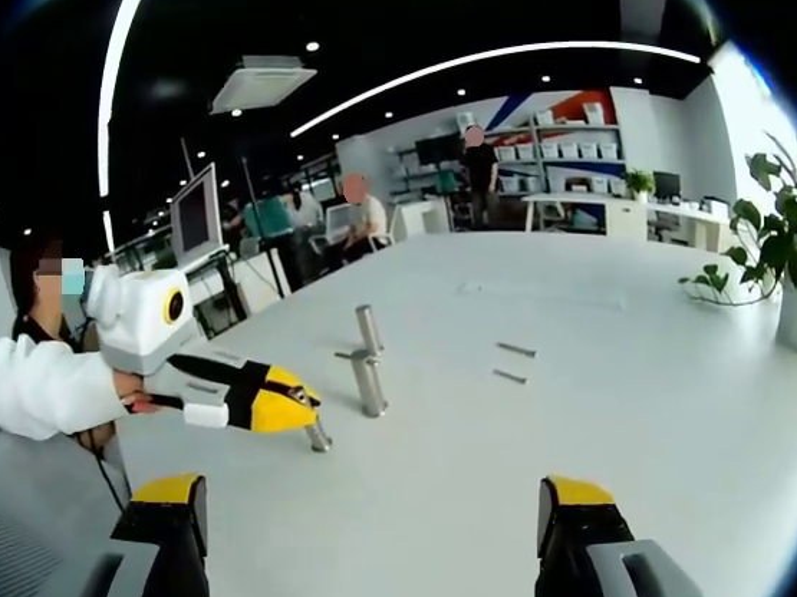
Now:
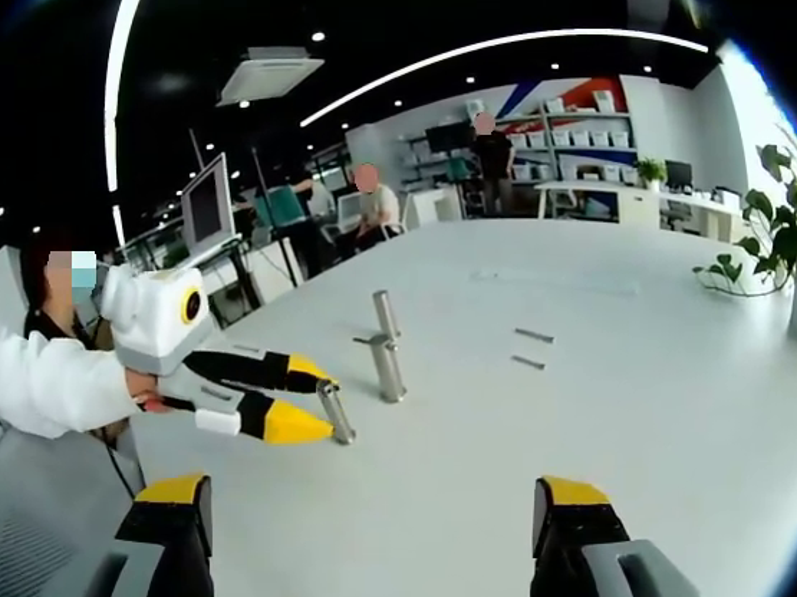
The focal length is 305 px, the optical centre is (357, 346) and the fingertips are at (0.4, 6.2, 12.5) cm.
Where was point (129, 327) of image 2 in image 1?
[113, 325]
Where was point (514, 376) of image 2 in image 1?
[498, 389]
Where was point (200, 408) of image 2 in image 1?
[188, 403]
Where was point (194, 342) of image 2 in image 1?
[176, 343]
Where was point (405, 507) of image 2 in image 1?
[388, 517]
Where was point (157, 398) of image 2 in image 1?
[144, 397]
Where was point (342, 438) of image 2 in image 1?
[319, 446]
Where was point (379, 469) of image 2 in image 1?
[362, 481]
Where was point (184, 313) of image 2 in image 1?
[167, 313]
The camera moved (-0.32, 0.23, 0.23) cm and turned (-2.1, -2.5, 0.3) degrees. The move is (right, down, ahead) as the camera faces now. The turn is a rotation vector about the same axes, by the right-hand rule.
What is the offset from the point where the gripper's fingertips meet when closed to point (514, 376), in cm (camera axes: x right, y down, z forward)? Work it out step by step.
Same point in image 1: (498, 389)
Lens distortion: too large to triangulate
Estimated depth ~ 26.1 cm
Right of the camera ~ 14.8 cm
Down from the camera ~ 2.8 cm
From the fingertips = (right, down, depth) - fingertips = (14.8, 2.8, 26.1) - (0.4, 6.2, 12.5) = (14.4, -3.4, 13.6) cm
Between the fingers? no
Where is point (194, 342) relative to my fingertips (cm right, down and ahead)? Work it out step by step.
Same point in image 1: (176, 343)
Lens distortion: too large to triangulate
Estimated depth ~ 21.6 cm
Right of the camera ~ -12.9 cm
Down from the camera ~ -0.4 cm
From the fingertips = (right, down, depth) - fingertips = (-12.9, -0.4, 21.6) - (0.4, 6.2, 12.5) = (-13.3, -6.6, 9.1) cm
Between the fingers? no
